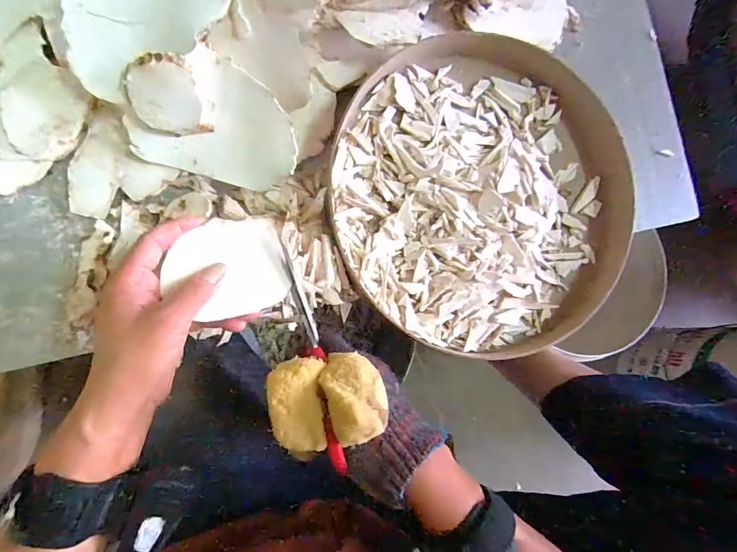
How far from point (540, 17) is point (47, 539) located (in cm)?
57.4

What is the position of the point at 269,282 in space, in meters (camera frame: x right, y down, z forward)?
(-0.078, 0.005, 0.307)

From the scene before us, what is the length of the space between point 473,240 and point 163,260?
0.267 metres

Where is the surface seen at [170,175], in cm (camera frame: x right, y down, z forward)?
(-17.5, -8.9, 34.1)

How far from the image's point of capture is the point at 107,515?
236 mm

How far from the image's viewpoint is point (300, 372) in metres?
0.256

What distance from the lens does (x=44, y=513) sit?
215mm

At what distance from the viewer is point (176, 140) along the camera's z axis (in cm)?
32.6

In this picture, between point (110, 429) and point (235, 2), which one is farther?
point (235, 2)

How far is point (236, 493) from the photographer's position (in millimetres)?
370

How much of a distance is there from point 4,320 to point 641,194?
25.34 inches

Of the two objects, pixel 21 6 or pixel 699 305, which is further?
pixel 699 305

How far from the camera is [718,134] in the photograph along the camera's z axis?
67.4cm

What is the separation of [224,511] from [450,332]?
0.271 meters

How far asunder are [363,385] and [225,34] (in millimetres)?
313

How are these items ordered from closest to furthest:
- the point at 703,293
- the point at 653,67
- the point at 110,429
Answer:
the point at 110,429
the point at 653,67
the point at 703,293

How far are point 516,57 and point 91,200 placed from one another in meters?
0.428

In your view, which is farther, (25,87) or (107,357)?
(25,87)

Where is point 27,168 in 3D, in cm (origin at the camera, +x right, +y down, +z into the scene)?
(-29.5, -9.3, 33.4)

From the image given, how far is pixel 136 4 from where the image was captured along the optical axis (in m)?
0.294

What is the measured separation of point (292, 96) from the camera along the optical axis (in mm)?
353

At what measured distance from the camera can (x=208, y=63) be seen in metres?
0.306

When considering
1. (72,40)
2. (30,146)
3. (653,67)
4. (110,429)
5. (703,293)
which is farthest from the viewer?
(703,293)
